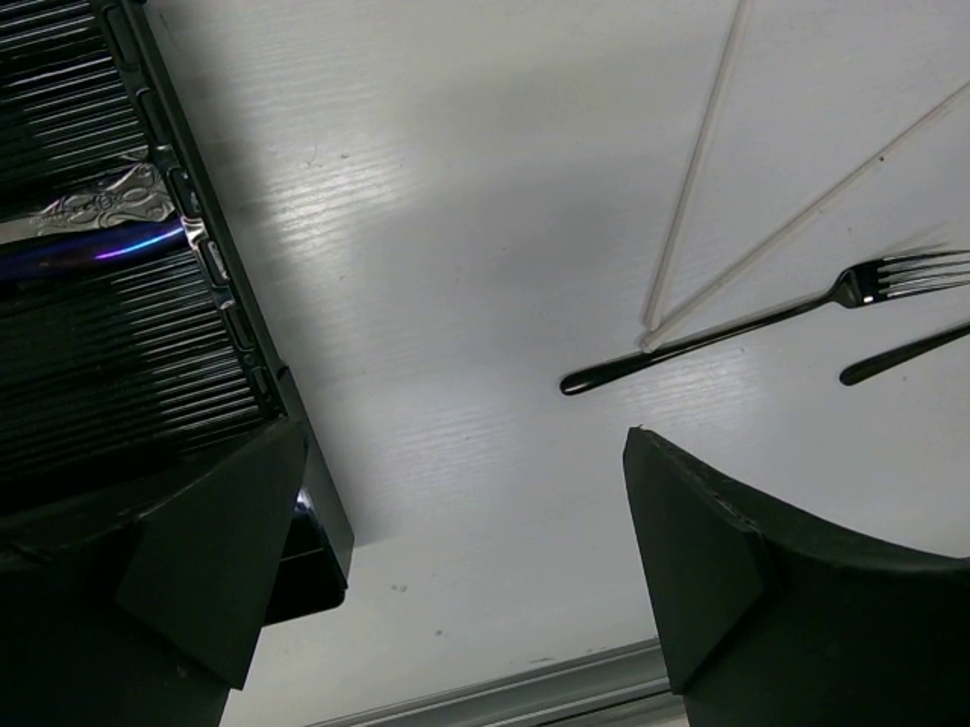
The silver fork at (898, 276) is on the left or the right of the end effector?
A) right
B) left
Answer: A
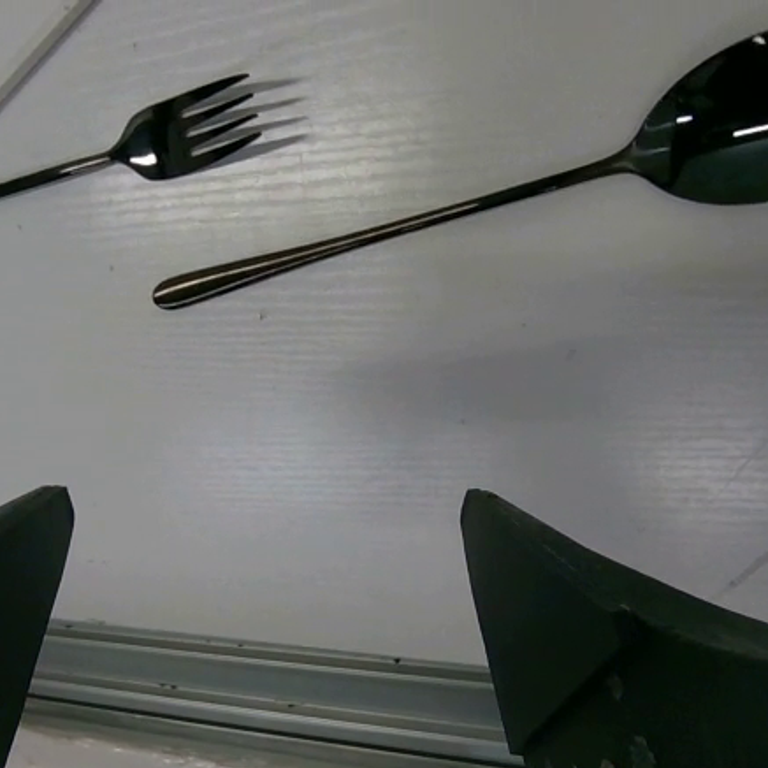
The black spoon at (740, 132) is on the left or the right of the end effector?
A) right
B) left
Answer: A
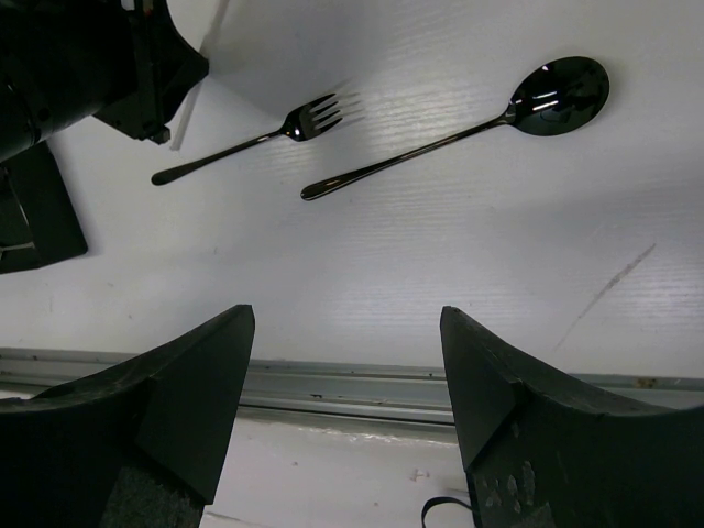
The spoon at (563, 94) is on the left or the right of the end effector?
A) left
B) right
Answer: B
